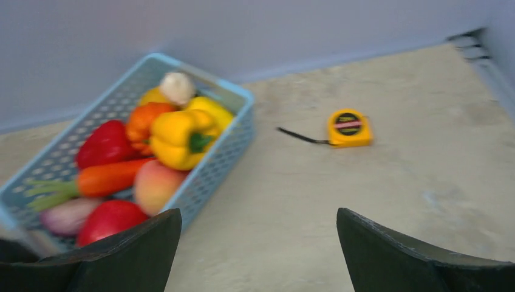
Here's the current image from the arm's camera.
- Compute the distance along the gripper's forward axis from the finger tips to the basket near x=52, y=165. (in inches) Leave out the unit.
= 6.8
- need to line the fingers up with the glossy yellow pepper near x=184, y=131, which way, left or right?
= left
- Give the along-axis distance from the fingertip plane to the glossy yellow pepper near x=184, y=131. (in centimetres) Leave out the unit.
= 14.9
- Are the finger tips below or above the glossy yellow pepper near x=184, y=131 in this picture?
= Below
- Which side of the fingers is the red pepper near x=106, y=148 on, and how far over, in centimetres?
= left 21.0
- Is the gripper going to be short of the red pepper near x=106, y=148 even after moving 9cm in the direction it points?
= Yes
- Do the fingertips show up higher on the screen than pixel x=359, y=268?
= Yes
